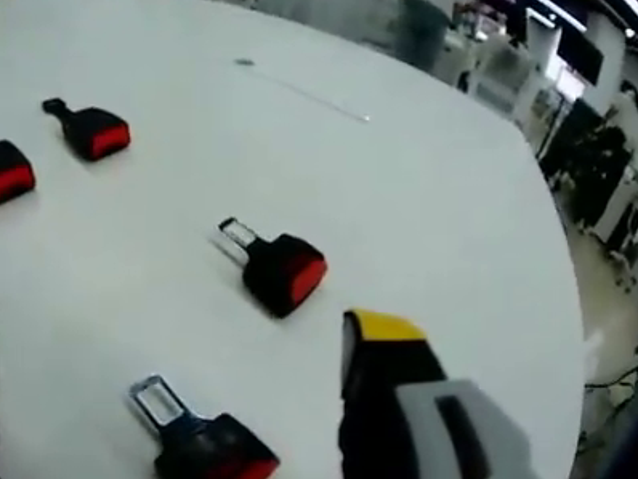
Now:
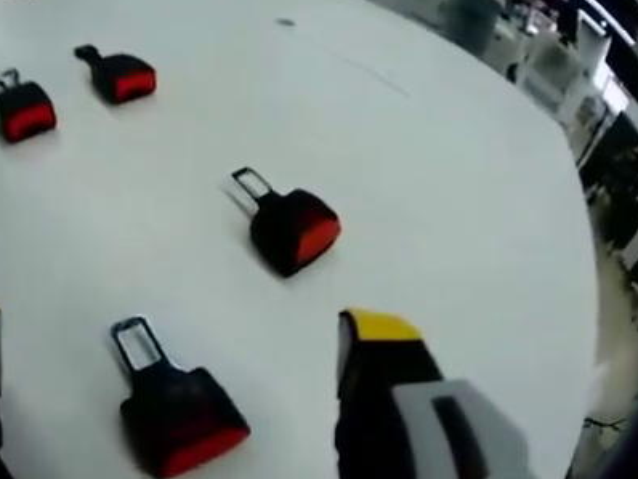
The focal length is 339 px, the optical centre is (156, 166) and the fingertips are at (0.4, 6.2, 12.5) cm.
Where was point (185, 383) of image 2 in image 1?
[211, 430]
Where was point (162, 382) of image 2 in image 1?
[190, 432]
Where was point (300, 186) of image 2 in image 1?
[286, 232]
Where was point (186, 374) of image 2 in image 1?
[211, 421]
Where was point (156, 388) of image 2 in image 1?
[185, 439]
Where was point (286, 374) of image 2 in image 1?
[296, 405]
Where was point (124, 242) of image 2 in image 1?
[123, 302]
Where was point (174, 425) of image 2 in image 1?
[210, 468]
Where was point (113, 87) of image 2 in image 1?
[89, 144]
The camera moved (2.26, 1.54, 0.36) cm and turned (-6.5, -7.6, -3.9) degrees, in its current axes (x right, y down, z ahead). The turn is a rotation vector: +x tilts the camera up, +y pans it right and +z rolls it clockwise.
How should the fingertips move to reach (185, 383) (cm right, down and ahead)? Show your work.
Match in image 1: (211, 430)
Lens distortion: too large to triangulate
Estimated depth: about 13.1 cm
Right of the camera: about 1.3 cm
Down from the camera: about 9.9 cm
From the fingertips = (right, down, depth) - fingertips = (1.3, 9.9, 13.1) - (0.4, 6.2, 12.5) = (0.9, 3.7, 0.6) cm
Is that point where the fingertips would close? no
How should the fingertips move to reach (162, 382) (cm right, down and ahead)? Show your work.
Match in image 1: (190, 432)
Lens distortion: significant, but it mostly cancels in the depth
Without the rotation = (190, 432) rotated by (6.5, 7.6, 3.9) degrees = (216, 382)
Disparity in x = 216 - 162 = 54 px
Pixels from centre = 216 - 156 = 60 px
Depth = (focal length * move right - pixels from centre * move ahead) / disparity = (339 * 2.26 - 60 * 0.36) / 54 = (766.14 - 21.6) / 54 = 744.54 / 54 = 13.8 cm
Right of the camera: about 0.3 cm
Down from the camera: about 10.2 cm
From the fingertips = (right, down, depth) - fingertips = (0.3, 10.2, 13.8) - (0.4, 6.2, 12.5) = (-0.1, 4.0, 1.3) cm
Is that point where the fingertips would close? no
